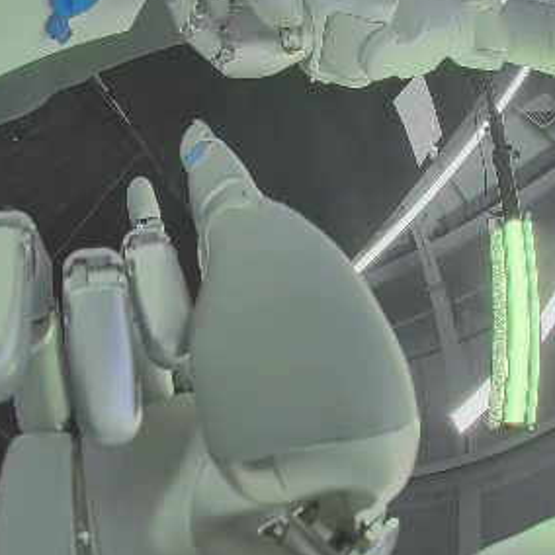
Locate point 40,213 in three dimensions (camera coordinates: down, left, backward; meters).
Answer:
(-0.124, 0.646, -0.521)

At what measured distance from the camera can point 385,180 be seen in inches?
45.04

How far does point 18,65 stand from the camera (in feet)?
0.418

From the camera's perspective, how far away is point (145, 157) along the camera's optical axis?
2.814 feet

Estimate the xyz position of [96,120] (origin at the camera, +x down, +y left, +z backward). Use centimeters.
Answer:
(-42.7, 60.6, -68.8)

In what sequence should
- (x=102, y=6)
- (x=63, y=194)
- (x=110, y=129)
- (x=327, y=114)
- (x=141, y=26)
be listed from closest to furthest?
(x=102, y=6)
(x=141, y=26)
(x=63, y=194)
(x=110, y=129)
(x=327, y=114)

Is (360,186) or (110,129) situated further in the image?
(360,186)

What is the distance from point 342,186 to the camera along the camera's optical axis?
110.2 cm

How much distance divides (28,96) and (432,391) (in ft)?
9.241

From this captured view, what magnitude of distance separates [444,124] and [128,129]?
143.6cm

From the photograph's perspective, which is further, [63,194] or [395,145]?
[395,145]

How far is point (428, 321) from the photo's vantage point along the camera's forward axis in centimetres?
249.8

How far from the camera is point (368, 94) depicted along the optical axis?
37.78 inches

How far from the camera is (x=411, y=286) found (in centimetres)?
282.7

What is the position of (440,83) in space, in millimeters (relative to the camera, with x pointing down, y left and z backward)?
(-683, -813, -1014)

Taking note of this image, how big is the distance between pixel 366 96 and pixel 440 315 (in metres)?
1.661

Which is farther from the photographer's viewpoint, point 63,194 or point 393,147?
point 393,147

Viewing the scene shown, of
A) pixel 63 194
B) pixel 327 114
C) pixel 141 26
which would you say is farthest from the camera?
pixel 327 114

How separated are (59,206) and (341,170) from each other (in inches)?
41.14

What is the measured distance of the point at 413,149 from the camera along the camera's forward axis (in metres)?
1.118

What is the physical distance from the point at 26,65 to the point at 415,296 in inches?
123.52

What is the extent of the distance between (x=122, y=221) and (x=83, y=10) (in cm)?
70.7

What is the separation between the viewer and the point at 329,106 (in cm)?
94.9
